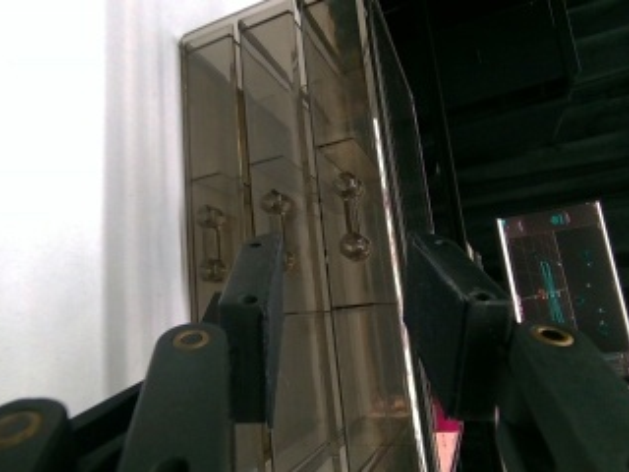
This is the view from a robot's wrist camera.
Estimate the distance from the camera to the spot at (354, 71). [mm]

189

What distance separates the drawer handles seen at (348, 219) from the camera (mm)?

179

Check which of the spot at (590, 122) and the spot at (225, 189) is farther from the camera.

spot at (590, 122)

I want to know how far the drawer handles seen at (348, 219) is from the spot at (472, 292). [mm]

107

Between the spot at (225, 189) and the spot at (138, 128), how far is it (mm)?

47

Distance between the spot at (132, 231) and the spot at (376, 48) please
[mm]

132

